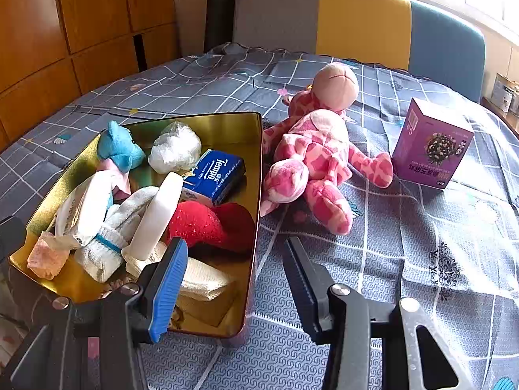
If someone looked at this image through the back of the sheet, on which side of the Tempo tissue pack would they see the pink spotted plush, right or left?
left

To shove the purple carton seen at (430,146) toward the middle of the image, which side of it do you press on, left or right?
right

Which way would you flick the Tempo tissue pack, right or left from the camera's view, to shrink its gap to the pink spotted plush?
right

